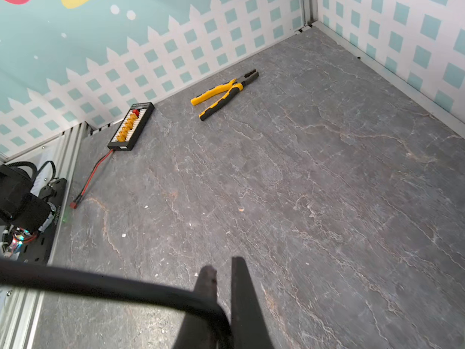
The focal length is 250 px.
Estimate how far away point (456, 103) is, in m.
0.40
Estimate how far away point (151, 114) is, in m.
0.67
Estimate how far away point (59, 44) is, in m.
0.62
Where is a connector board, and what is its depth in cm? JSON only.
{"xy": [131, 127], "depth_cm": 63.1}
